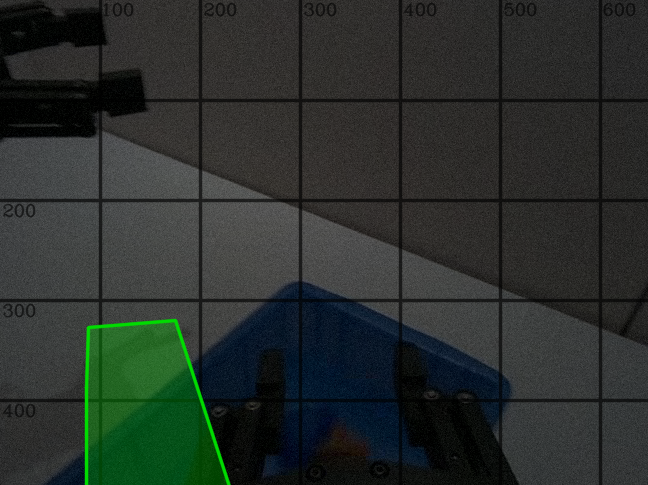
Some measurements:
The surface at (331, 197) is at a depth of 23 in.
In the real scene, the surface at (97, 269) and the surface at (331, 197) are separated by 11 in, point to point.
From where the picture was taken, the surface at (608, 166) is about 15 in away.
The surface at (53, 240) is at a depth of 21 in.
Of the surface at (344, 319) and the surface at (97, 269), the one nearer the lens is the surface at (344, 319).
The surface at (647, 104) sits 14 in from the camera.
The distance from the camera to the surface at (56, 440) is 14 in.
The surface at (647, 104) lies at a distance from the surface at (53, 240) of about 23 in.
